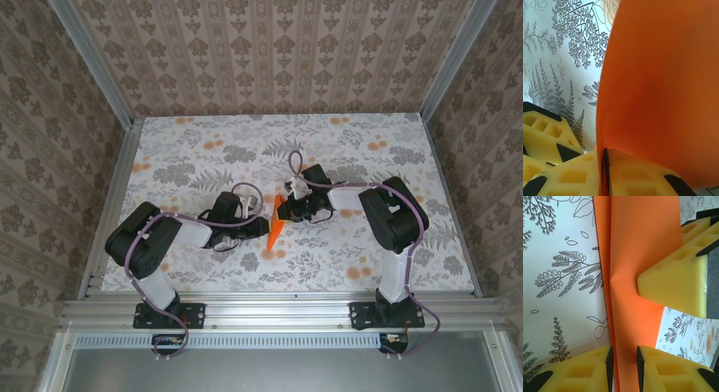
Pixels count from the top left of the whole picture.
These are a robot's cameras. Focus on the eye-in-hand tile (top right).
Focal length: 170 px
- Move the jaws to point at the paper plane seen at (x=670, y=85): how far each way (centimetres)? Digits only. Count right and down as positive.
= +2.8, -4.4
